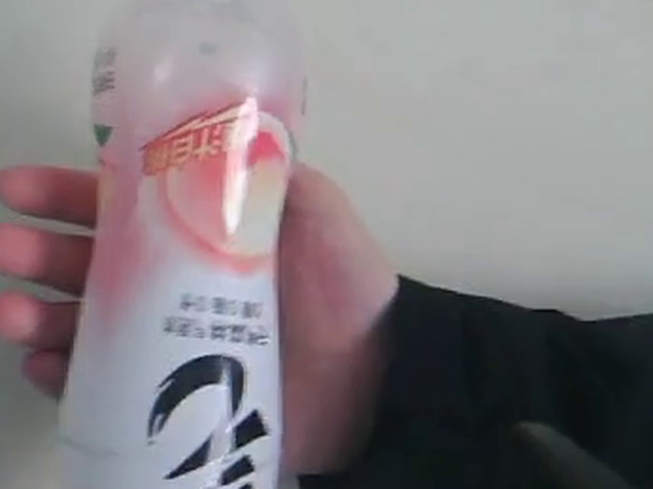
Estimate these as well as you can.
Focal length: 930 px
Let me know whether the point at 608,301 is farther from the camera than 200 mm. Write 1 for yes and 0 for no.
1
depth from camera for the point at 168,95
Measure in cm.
From the lens, the point at 168,95 is about 19.7 cm away.
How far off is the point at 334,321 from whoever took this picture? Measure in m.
In camera coordinates, the point at 334,321 has a depth of 0.277 m.
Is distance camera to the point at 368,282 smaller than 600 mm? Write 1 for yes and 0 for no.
1
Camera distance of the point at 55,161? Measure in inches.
The z-distance from the camera to the point at 55,161 is 14.4 in.
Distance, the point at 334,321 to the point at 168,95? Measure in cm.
The Euclidean distance from the point at 334,321 to the point at 168,95 measures 10.4 cm.
